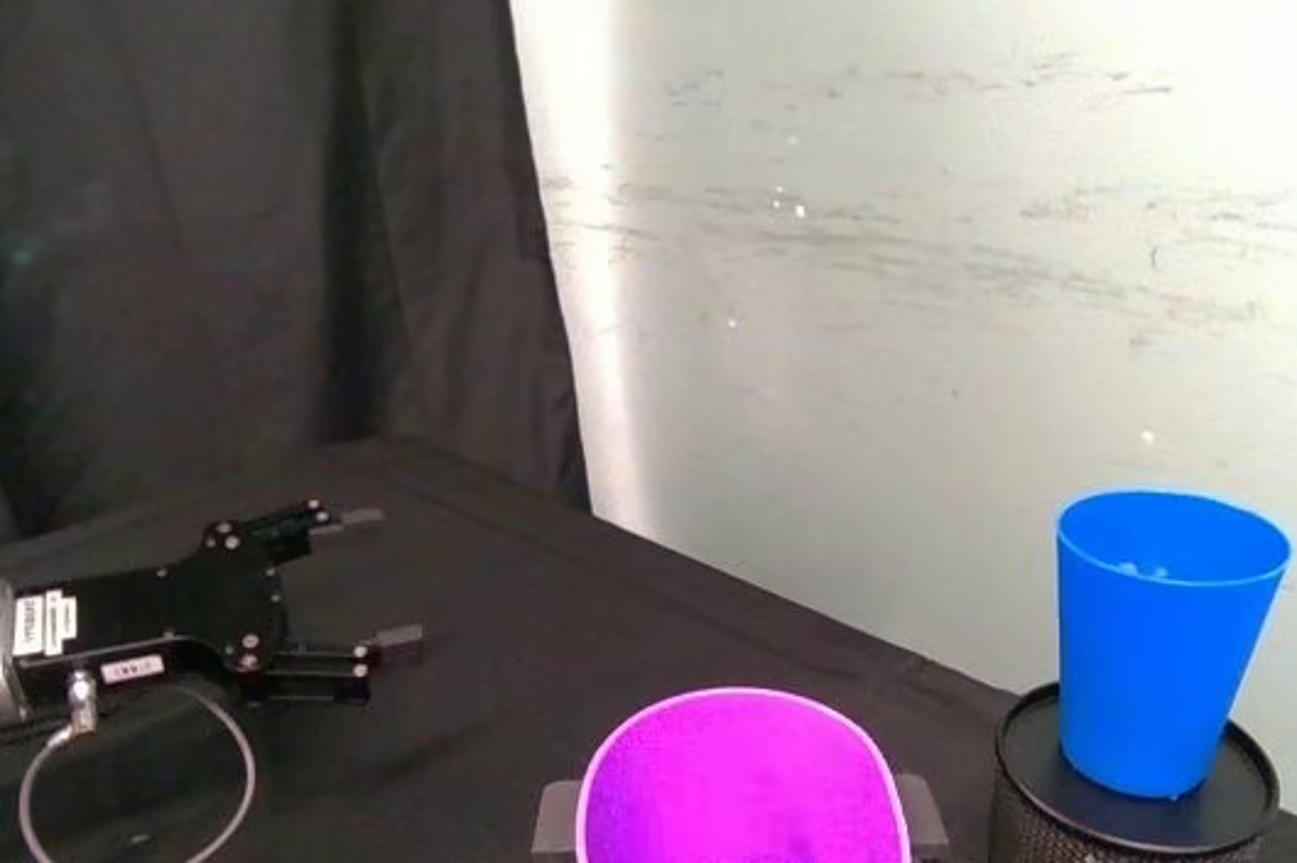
length estimate for the blue cup at column 1182, row 547: 10 centimetres.
distance camera to the blue cup at column 1182, row 547: 31 centimetres.
the purple cup at column 741, row 829 distance from lens: 17 centimetres.
Euclidean distance the purple cup at column 741, row 829 to the blue cup at column 1182, row 547: 21 centimetres.
